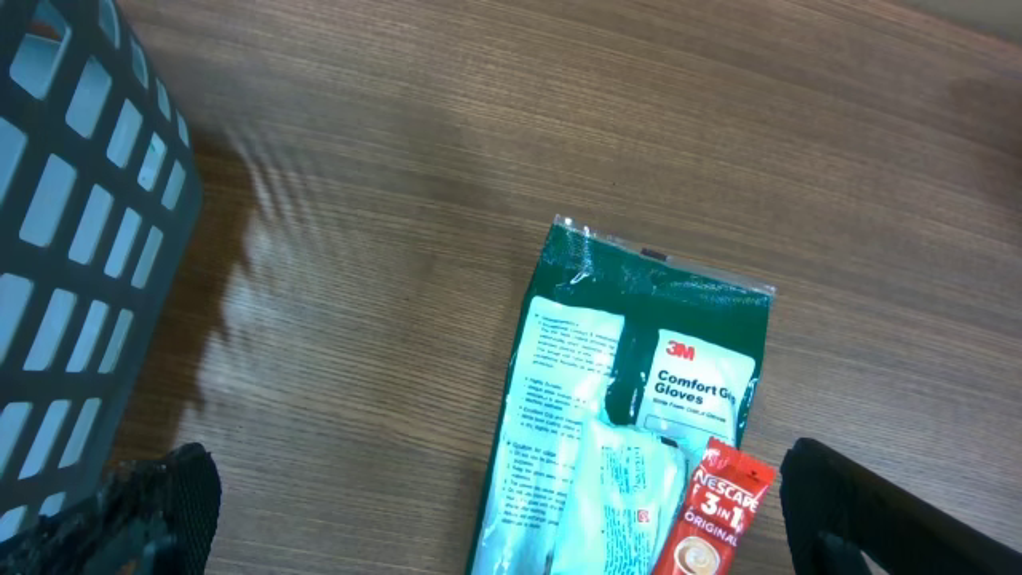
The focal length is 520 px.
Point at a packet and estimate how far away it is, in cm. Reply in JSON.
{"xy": [732, 479], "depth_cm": 23.3}
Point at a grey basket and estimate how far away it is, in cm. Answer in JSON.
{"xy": [101, 189], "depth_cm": 17.6}
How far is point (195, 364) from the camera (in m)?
0.262
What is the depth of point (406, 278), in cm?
28.8
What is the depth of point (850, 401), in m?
0.309
